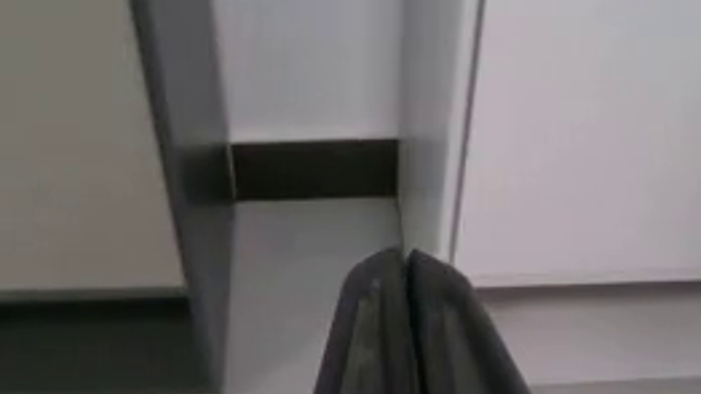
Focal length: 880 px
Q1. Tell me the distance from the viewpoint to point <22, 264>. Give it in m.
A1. 0.587

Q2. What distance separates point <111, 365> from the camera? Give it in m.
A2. 0.699

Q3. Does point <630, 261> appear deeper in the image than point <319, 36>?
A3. no

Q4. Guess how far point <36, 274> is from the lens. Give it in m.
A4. 0.595

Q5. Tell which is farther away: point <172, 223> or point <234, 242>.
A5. point <234, 242>

